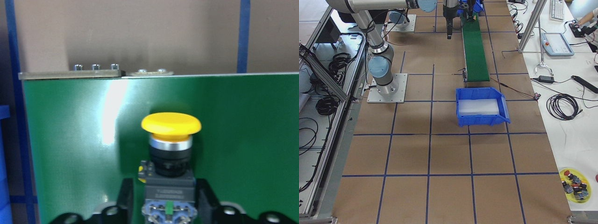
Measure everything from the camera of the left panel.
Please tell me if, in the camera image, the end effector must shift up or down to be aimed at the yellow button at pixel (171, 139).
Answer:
up
